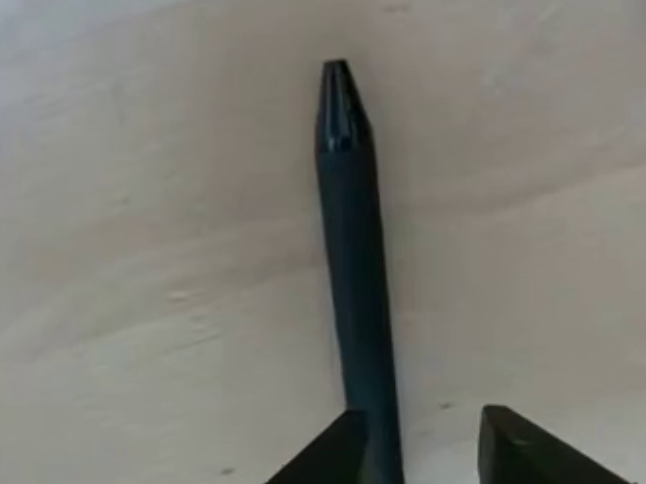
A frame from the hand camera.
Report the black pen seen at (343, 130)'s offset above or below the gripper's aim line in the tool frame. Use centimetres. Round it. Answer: 5 up
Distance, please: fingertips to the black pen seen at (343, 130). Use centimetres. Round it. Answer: 5
